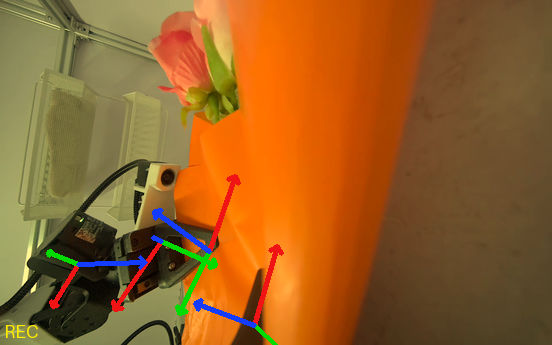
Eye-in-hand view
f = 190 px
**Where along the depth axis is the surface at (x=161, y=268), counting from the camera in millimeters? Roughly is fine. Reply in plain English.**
The surface at (x=161, y=268) sits about 220 mm away.

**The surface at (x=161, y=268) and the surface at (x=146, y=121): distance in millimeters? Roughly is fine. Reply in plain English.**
About 454 mm apart.

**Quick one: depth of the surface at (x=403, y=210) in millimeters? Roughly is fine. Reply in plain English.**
Its depth is about 76 mm.

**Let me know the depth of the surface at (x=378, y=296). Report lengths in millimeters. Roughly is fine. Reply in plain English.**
About 81 mm.

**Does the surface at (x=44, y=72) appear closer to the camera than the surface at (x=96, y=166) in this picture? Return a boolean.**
true

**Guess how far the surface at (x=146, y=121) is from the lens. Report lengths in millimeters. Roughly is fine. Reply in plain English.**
Roughly 540 mm.

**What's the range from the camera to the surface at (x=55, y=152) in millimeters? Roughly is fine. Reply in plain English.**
About 456 mm from the camera.

